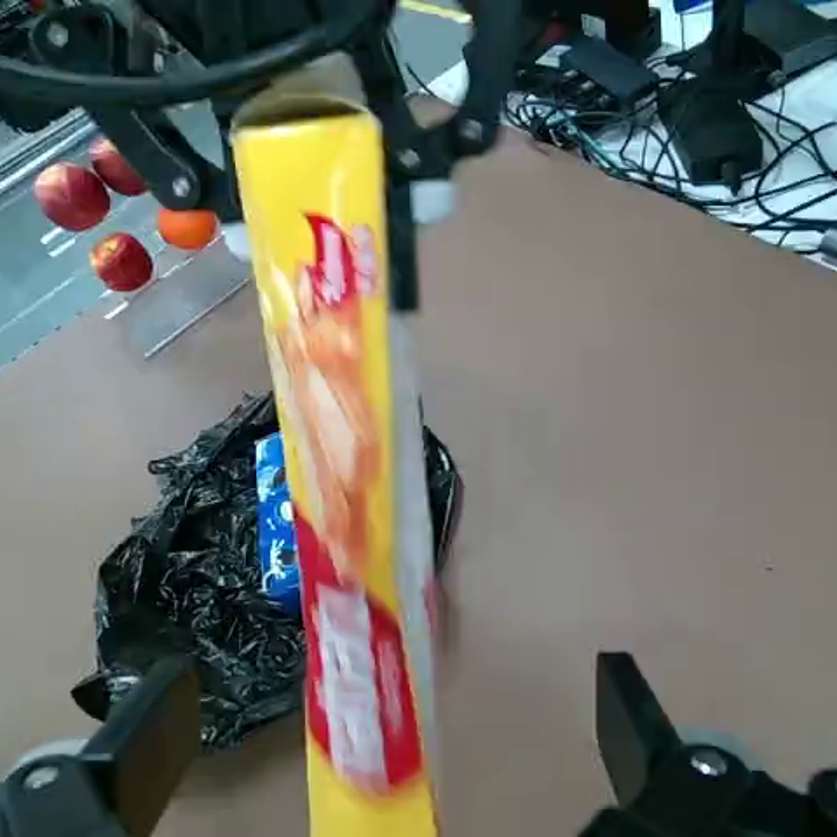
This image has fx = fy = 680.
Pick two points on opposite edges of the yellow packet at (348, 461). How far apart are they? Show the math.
True span ≈ 4.1 cm
Edges: (287, 468), (420, 453)
Span in the image = √((420 - 287)² + (468 - 453)²) = 134 px
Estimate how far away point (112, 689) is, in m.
0.556
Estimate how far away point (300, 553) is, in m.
0.205
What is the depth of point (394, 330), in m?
0.192
